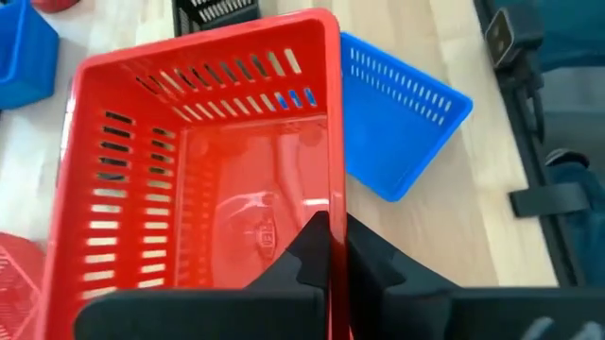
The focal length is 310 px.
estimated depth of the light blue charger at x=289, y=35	No light blue charger visible
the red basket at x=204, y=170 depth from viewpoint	6.7 inches
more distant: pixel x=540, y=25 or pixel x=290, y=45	Pixel x=540, y=25
